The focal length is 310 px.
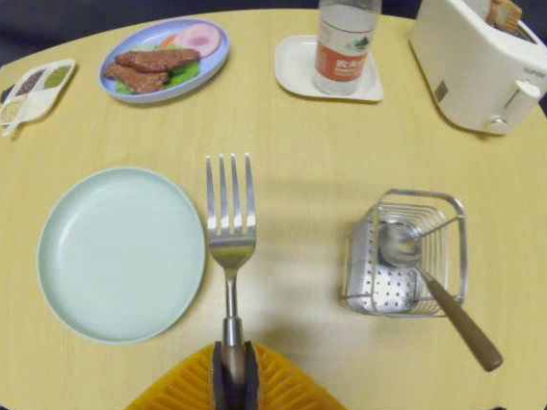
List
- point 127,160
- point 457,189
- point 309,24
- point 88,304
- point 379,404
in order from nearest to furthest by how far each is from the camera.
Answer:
point 379,404
point 88,304
point 457,189
point 127,160
point 309,24

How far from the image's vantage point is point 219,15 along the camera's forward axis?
1.541 feet

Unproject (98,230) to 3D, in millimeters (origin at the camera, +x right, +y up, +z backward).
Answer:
(-195, -32, -309)

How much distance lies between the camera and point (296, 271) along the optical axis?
11.52 inches

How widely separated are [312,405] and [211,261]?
23.1cm

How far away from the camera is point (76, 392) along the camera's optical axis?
23.6cm

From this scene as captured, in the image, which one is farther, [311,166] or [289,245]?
[311,166]

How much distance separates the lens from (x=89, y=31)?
54.5 cm

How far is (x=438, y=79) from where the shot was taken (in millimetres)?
339

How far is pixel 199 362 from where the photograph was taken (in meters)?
0.113

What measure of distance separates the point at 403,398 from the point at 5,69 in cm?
104.0

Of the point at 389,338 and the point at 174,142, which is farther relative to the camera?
the point at 174,142

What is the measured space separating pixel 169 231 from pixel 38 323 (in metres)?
0.225

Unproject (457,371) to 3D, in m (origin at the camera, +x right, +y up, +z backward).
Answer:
(0.205, -0.197, -0.238)

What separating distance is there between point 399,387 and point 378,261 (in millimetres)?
154

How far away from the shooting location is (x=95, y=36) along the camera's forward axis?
48.2 centimetres

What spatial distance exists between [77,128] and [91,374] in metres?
0.387

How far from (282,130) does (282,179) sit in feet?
0.246

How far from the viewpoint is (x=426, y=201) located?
12.50 inches

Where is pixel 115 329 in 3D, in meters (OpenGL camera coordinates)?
(-0.156, -0.145, -0.259)

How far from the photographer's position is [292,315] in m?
0.275

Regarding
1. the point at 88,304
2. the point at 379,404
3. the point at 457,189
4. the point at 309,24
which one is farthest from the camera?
the point at 309,24

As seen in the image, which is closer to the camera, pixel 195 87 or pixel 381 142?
pixel 381 142
